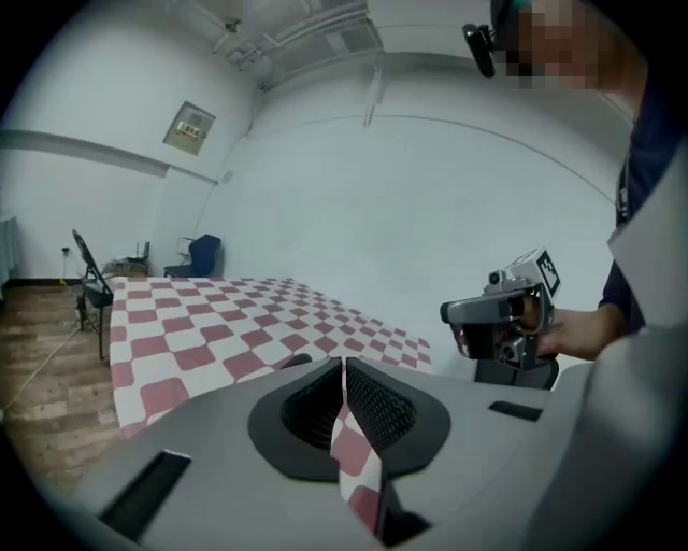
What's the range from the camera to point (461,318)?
about 15.1 cm
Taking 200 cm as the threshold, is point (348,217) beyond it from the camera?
no
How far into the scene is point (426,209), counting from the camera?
about 81.0 cm
